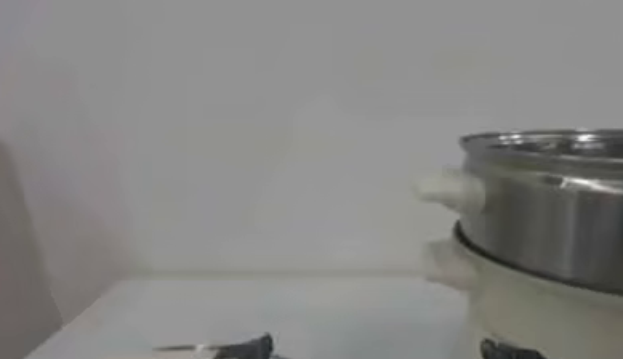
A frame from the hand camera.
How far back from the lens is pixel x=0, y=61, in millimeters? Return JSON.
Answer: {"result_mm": 748}
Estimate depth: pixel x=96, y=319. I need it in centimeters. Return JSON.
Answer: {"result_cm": 64}
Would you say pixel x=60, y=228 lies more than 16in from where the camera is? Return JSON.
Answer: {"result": true}
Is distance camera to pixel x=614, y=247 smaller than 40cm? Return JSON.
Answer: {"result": true}
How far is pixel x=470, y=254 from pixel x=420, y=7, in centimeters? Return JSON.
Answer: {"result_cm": 43}
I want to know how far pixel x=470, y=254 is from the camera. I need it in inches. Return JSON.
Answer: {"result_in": 14}
